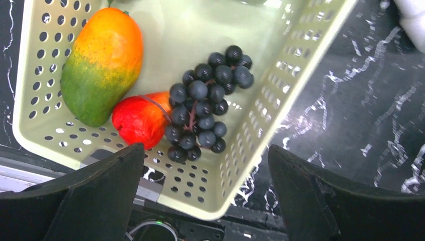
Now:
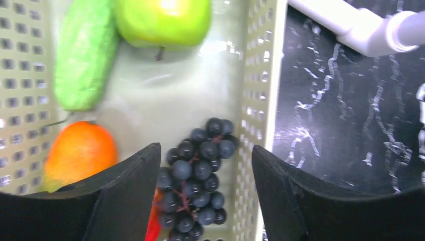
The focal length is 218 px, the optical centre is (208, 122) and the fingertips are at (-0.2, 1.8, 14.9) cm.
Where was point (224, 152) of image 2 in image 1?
[239, 77]
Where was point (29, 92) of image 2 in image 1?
out of view
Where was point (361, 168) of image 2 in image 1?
[355, 155]
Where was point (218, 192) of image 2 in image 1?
[223, 122]
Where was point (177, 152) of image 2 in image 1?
[194, 74]
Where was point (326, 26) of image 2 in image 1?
[397, 2]
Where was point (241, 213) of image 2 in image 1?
[235, 153]
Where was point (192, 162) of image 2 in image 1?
[208, 84]
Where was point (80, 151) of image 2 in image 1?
[110, 35]
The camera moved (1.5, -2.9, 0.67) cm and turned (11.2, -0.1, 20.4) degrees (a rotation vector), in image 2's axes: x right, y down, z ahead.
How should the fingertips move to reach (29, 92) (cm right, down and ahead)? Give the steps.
Same point in image 1: out of view, so can't triangulate
Estimated depth ≈ 18.9 cm
Right of the camera ≈ -15.8 cm
Down from the camera ≈ -2.7 cm
Offset = (right, down, depth) − fingertips = (-15.8, -2.7, 18.9) − (-0.2, 1.8, 14.9) = (-15.6, -4.5, 4.0) cm
Between the fingers? no
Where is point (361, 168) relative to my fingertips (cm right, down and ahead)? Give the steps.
Same point in image 1: (355, 155)
Lens distortion: small
Without the rotation = (355, 155) rotated by (-11.2, 0.1, -20.4) degrees = (369, 143)
Disparity in y = 143 − 168 = -25 px
Pixels from centre = 143 − 122 = 21 px
Depth = (focal length × move down − pixels from centre × move ahead) ÷ disparity = (218 × (-2.9) − 21 × 0.67) ÷ (-25) = (-632.2 − 14.07) ÷ (-25) = -646.27 ÷ (-25) = 25.9 cm
Right of the camera ≈ 18.5 cm
Down from the camera ≈ 5.5 cm
Offset = (right, down, depth) − fingertips = (18.5, 5.5, 25.9) − (-0.2, 1.8, 14.9) = (18.7, 3.7, 11.0) cm
Between the fingers? no
